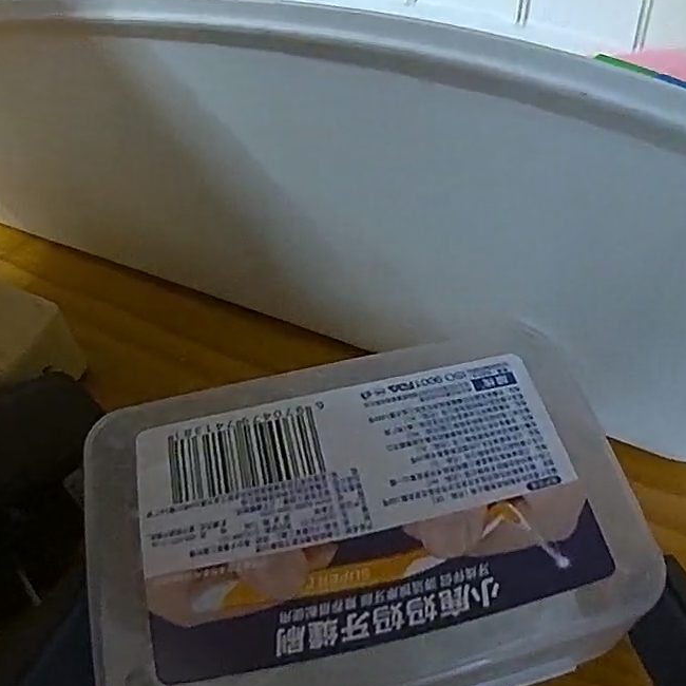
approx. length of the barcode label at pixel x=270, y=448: 2.4 centimetres
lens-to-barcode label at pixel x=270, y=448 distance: 9.9 centimetres
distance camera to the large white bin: 9.7 centimetres
